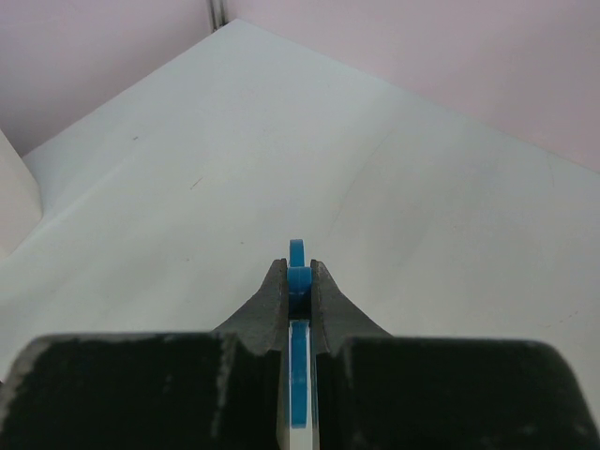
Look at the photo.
Q: Find the distance between the spot at (94, 128) and the camera.
[1] 115.6 cm [2] 59.5 cm [3] 436.2 cm [4] 224.5 cm
A: 2
Q: Tell me how far into the scene the spot at (315, 242) sits, measured from the camera.
[1] 103.6 cm [2] 221.4 cm [3] 48.5 cm
A: 3
Q: Quick check: how far is the spot at (357, 142) from the spot at (66, 172)?
[1] 44.5 cm [2] 207.1 cm [3] 96.0 cm [4] 20.7 cm
A: 1
